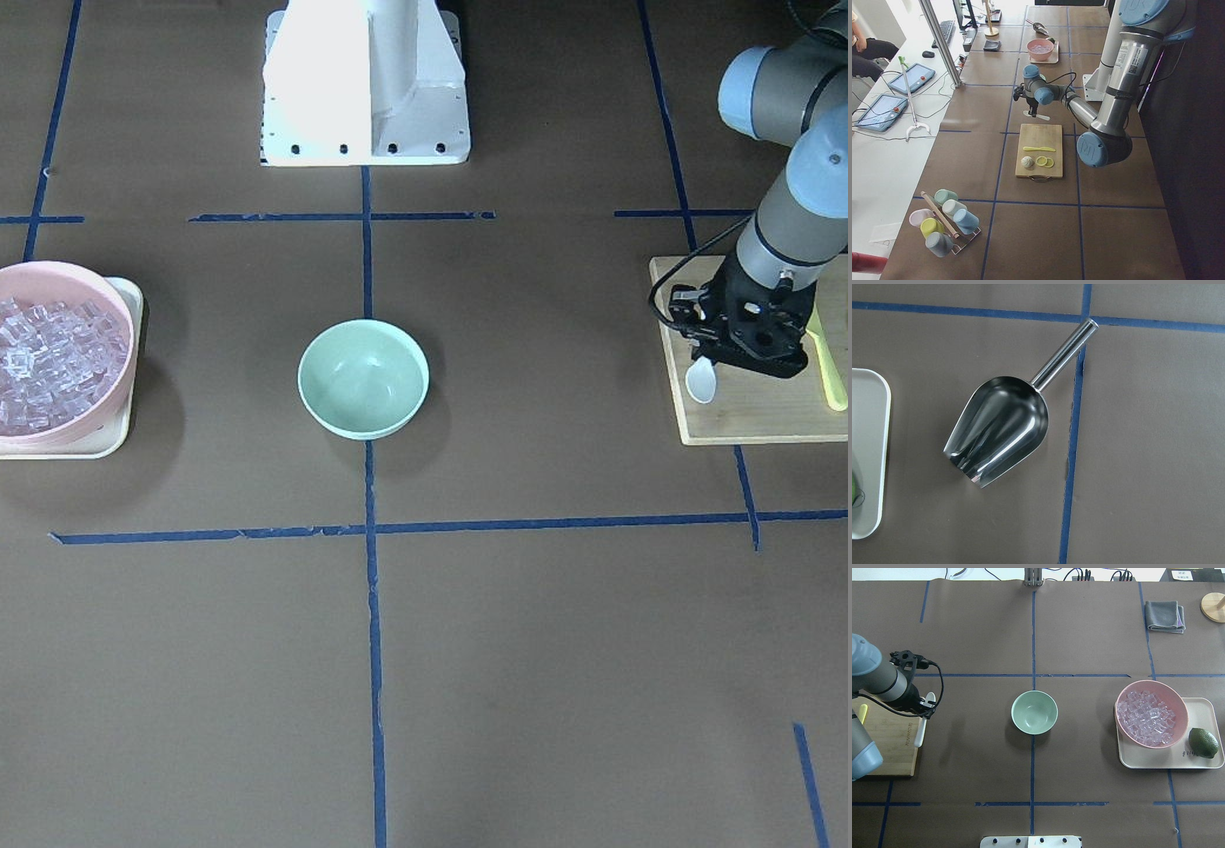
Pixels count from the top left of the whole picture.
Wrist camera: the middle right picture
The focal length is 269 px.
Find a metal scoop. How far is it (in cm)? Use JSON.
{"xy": [1000, 427], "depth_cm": 33.2}
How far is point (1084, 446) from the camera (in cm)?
35.9
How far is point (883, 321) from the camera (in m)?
0.37
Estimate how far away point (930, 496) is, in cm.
37.0
